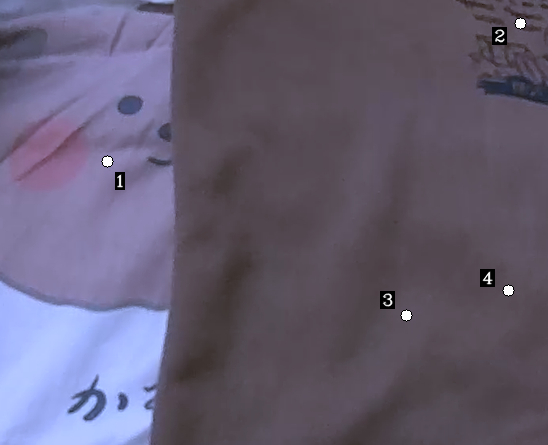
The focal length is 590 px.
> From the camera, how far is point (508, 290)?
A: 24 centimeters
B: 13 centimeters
A
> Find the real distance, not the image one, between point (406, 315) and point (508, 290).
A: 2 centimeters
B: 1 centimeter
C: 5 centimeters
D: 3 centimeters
C
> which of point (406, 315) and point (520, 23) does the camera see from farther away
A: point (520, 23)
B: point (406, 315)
A
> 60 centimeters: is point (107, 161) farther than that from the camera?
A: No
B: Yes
A
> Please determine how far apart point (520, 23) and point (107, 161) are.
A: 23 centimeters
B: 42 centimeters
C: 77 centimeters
A
